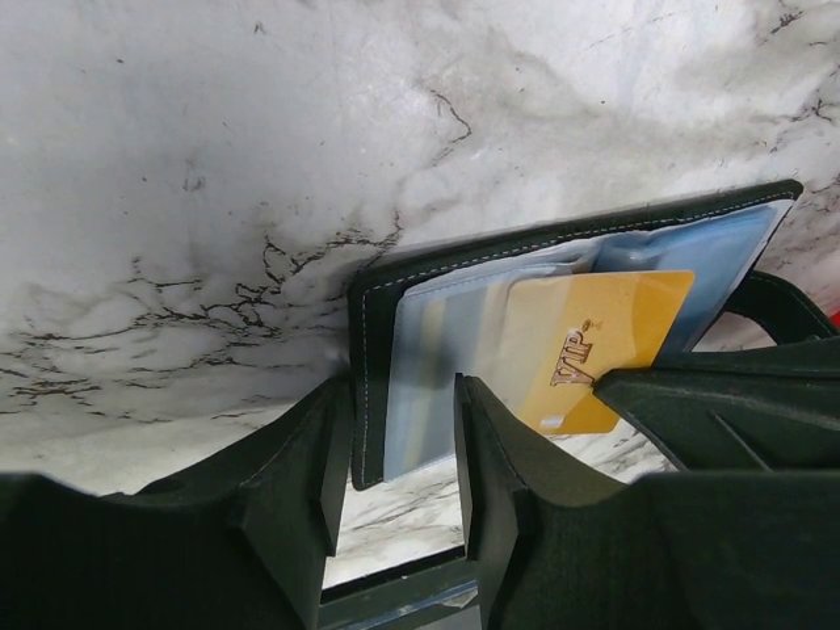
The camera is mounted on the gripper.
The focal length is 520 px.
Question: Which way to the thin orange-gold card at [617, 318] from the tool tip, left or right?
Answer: Easy: right.

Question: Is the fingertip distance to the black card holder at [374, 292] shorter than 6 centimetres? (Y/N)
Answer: Y

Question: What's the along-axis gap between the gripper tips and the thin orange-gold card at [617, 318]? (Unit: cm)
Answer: Approximately 1.9 centimetres.

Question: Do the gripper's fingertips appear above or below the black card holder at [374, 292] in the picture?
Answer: In the picture, the gripper's fingertips are below the black card holder at [374, 292].

